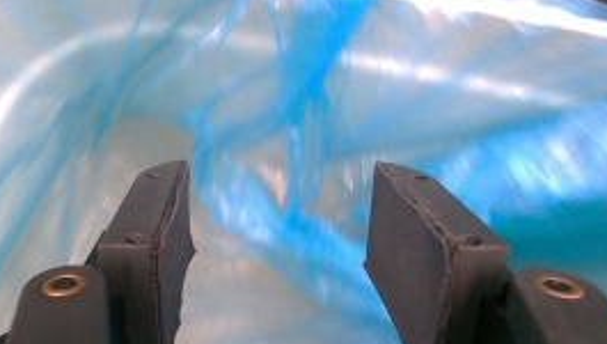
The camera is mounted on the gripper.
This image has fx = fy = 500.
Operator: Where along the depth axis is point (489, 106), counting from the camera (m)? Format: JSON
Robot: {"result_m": 0.12}
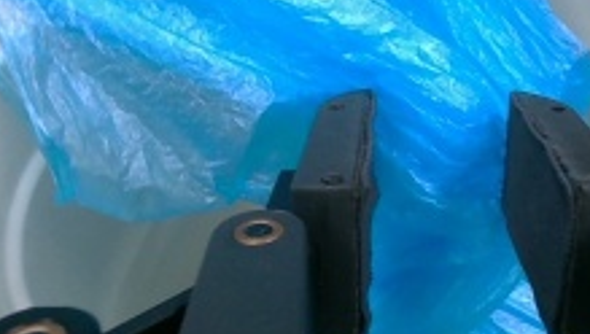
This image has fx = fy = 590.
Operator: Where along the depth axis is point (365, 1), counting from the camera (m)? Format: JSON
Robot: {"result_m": 0.12}
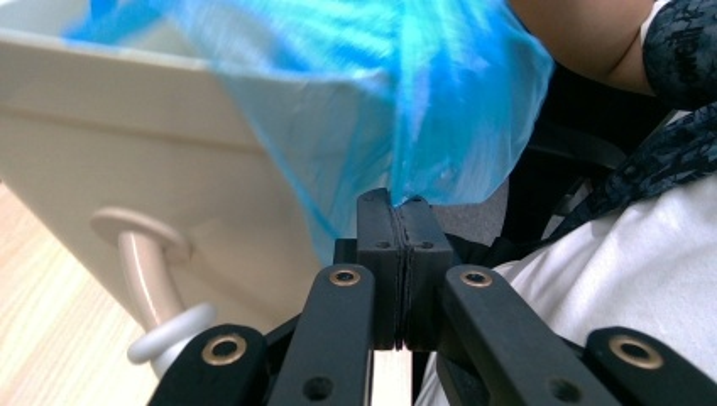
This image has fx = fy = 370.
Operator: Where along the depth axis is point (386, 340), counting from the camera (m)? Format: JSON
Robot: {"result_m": 0.09}
